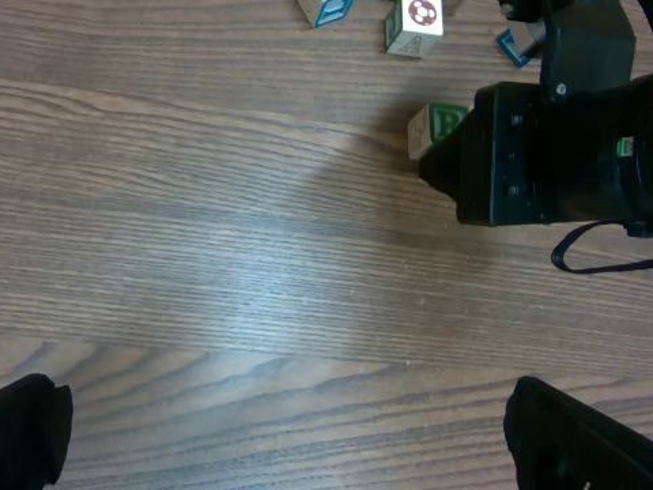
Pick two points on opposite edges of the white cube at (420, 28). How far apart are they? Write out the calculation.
Real span ≈ 4.0 cm
Endpoints: (385, 28), (442, 28)
Span in the image = 442 - 385 = 57 px
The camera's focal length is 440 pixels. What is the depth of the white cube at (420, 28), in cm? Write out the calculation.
Depth = focal length * real span / span in the image = 440 * 4.0 / 57 = 30.9 cm
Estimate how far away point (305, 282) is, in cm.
29.0
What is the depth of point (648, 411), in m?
0.316
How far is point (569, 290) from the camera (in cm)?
32.3
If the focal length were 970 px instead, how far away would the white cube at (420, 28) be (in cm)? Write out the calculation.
Depth = focal length * real span / span in the image = 970 * 4.0 / 57 = 68.1 cm
